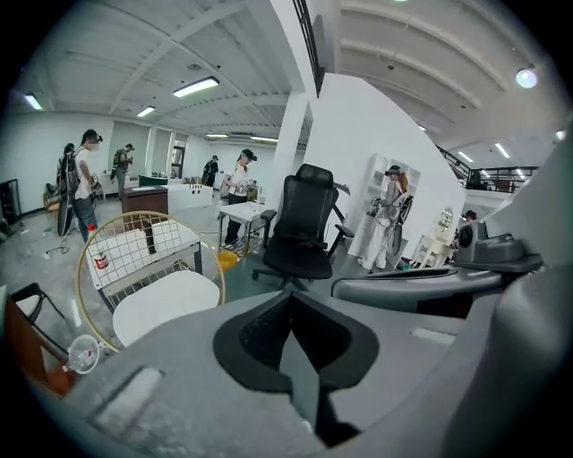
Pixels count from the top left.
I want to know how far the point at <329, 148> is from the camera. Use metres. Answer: 2.365 metres
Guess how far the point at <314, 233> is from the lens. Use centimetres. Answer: 119.4 centimetres
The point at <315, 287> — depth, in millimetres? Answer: 1280 millimetres
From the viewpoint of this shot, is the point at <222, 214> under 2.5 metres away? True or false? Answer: true
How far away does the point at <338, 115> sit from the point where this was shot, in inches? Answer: 84.3 inches
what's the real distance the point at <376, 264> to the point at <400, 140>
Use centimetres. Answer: 242.6 centimetres
